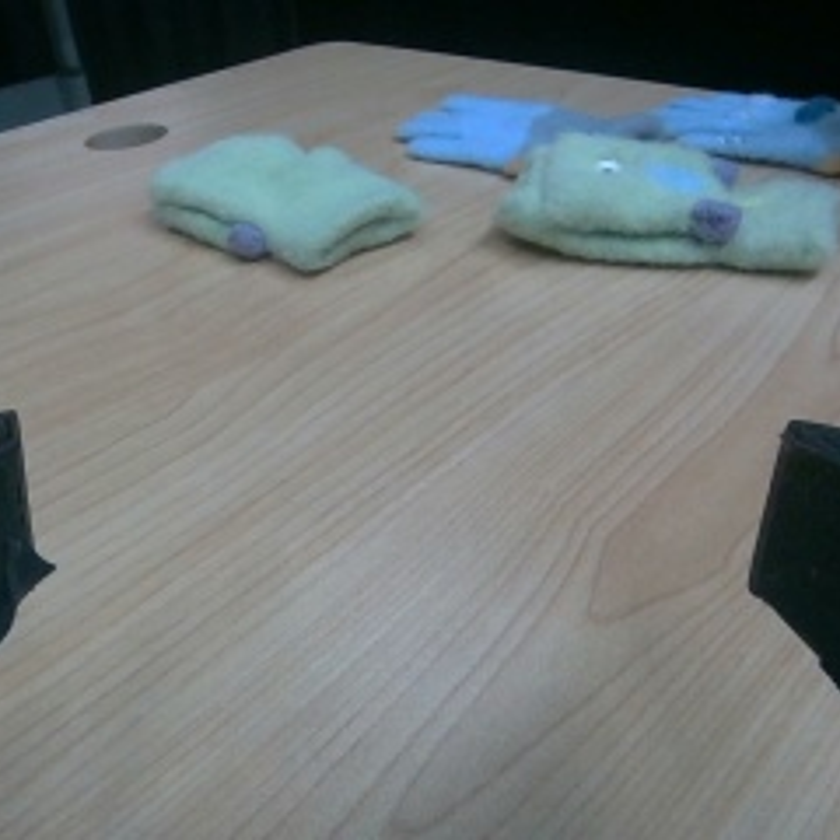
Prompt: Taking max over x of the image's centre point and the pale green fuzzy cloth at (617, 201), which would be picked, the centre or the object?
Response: the object

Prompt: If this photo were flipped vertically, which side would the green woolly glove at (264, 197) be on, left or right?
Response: left

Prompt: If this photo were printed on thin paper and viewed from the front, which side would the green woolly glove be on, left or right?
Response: left

